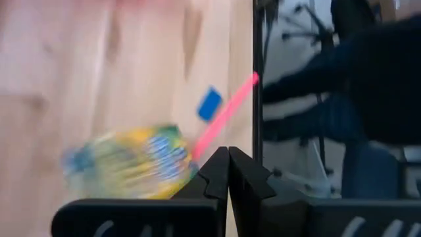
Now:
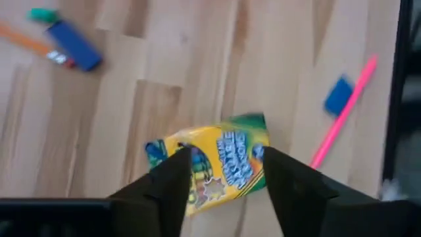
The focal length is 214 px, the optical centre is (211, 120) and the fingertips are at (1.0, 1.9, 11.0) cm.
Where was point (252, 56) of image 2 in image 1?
[125, 68]
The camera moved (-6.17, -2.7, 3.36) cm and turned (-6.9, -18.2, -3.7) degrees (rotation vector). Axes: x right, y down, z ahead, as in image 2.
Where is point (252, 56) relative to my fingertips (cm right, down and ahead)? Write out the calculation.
Match in image 1: (125, 68)
Lens distortion: small
Corrected for the turn = (125, 68) rotated by (6.9, 18.2, 3.7) degrees = (200, 41)
Shift in x = 200 − 252 = -52 px
Pixels from centre = 200 − 211 = -11 px
Depth = (focal length × move right − pixels from centre × move ahead) ÷ shift = (214 × (-6.17) − (-11) × 3.36) ÷ (-52) = (-1320.38 − (-36.96)) ÷ (-52) = -1283.42 ÷ (-52) = 24.7 cm
Right of the camera = (x − centre x) × depth ÷ focal length = (252 − 211) × 24.7 ÷ 214 = 4.7 cm
Down from the camera = (y − centre y) × depth ÷ focal length = (56 − 120) × 24.7 ÷ 214 = -7.4 cm
From the fingertips = (right, down, depth) − fingertips = (4.7, -7.4, 24.7) − (1.0, 1.9, 11.0) = (3.7, -9.3, 13.7) cm
Between the fingers? no
